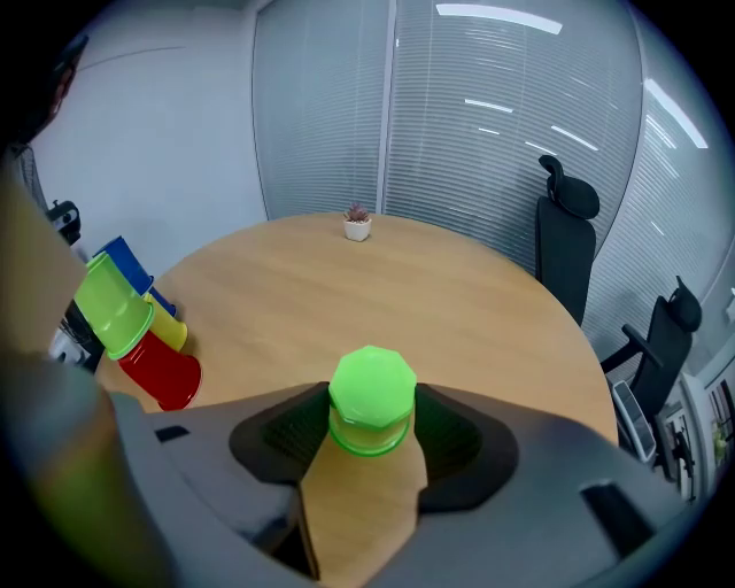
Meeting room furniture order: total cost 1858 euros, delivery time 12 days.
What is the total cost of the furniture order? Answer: 1858 euros
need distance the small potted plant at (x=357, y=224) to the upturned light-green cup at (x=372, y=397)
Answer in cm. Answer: roughly 37.8 centimeters
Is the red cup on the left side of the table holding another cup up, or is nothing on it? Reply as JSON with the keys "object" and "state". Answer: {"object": "red cup", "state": "holding another cup up"}
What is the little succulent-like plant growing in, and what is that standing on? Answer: The plant is in a small white pot, which is standing on the wooden table.
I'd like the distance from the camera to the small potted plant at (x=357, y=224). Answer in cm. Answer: Somewhere near 38.6 centimeters.
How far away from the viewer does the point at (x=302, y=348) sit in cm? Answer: Approximately 18.9 centimeters.
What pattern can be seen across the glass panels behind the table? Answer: They show fine horizontal lines, like closely spaced blind slats.
